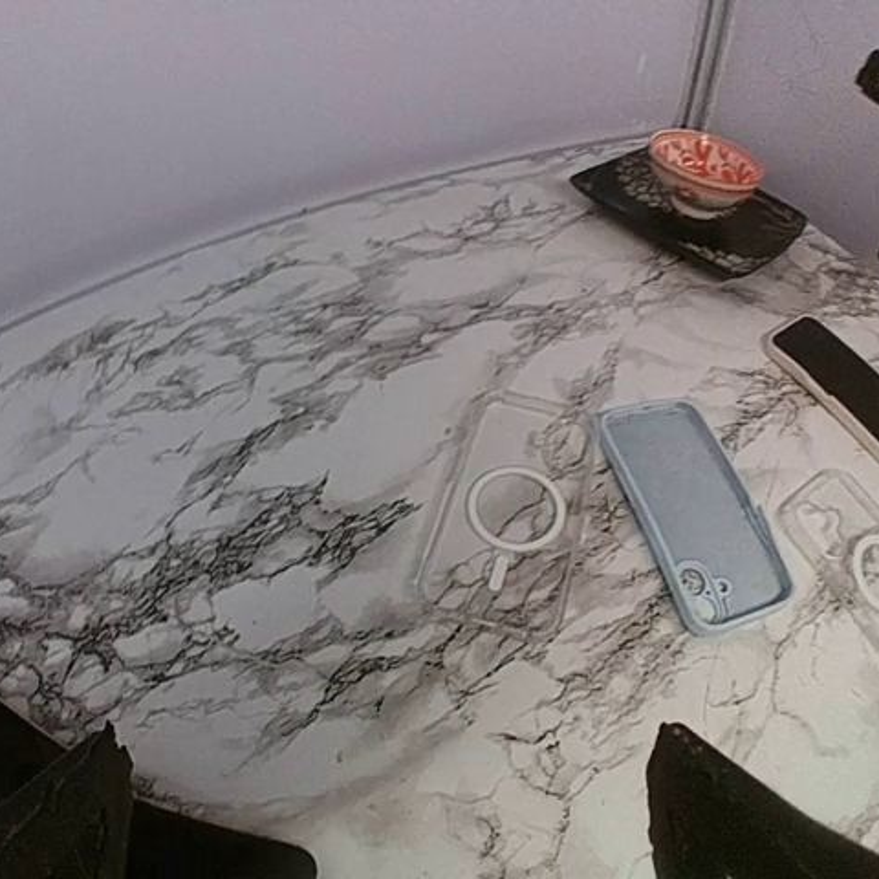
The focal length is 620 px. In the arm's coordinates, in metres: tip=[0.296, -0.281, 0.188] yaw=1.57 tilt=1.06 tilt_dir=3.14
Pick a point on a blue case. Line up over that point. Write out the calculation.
Blue case: pixel (705, 530)
Where the gripper would land: (390, 816)
Gap right in the image ≈ 0.184 m
Gap up in the image ≈ 0.138 m
Image right, in the arm's axes = (cos(yaw), sin(yaw)) = (cos(1.57), sin(1.57)) = (0.001, 1.000)
Image up, in the arm's axes = (-sin(yaw), cos(yaw)) = (-1.000, 0.001)
Move = gap right · image right + gap up · image up = 0.184 · (0.001, 1.000) + 0.138 · (-1.000, 0.001) = (-0.138, 0.184) m
Target = tip + move = (0.296, -0.281) + (-0.138, 0.184) = (0.158, -0.097) m
Length of the move = √((-0.138)² + 0.184²) = 0.230 m
Lined up before moving (within 0.02 m)? 0.230 ≥ 0.02, so no
